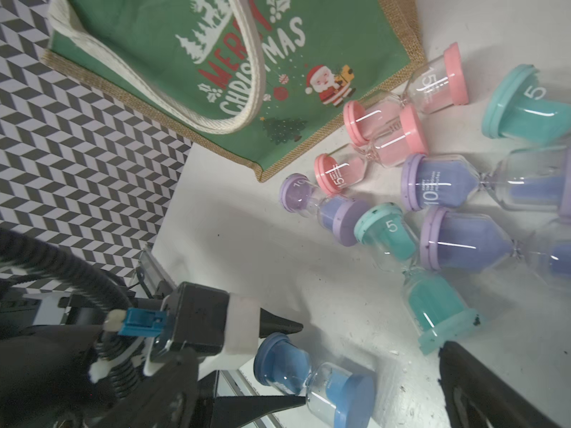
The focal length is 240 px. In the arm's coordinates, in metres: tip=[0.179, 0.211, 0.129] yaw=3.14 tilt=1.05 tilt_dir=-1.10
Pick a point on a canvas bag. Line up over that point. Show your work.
Canvas bag: pixel (163, 54)
Going straight down, the gripper lands at: (404, 350)
Error right in the image: about -0.103 m
Error up in the image: about 0.205 m
Image right, in the arm's axes = (cos(yaw), sin(yaw)) = (cos(3.14), sin(3.14)) = (-1.000, 0.002)
Image up, in the arm's axes = (-sin(yaw), cos(yaw)) = (-0.002, -1.000)
Move = error right * image right + error up * image up = -0.103 * (-1.000, 0.002) + 0.205 * (-0.002, -1.000) = (0.103, -0.205) m
Target = tip + move = (0.179, 0.211) + (0.103, -0.205) = (0.282, 0.006) m
Length of the move = sqrt(0.103^2 + (-0.205)^2) = 0.229 m
Lined up already (within 0.02 m)? 0.229 >= 0.02, so no
